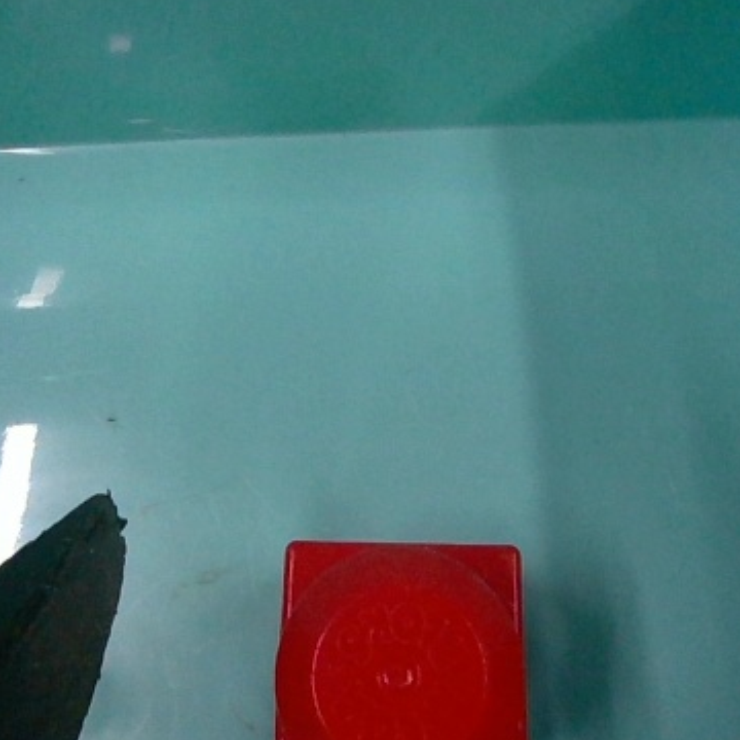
**Could you work out how far sideways the hand has to go to line up with the red block at (x=399, y=673) in m? Leave out the unit. Positive means right.**
-0.007

**up/down in my cam frame to face the red block at (x=399, y=673)**
down

